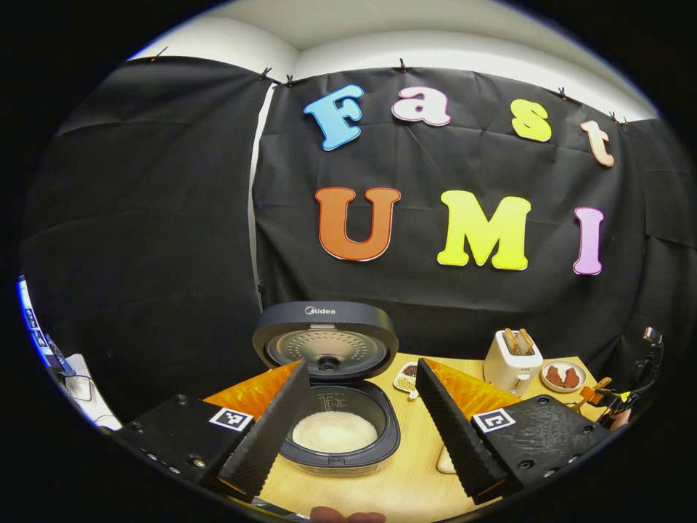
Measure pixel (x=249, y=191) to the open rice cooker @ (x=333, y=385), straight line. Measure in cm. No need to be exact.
88 centimetres
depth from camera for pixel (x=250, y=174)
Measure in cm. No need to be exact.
87 centimetres
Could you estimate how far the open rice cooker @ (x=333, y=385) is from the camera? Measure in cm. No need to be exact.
37 centimetres
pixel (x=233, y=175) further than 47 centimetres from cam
yes
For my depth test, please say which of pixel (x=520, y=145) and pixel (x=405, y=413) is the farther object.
pixel (x=520, y=145)
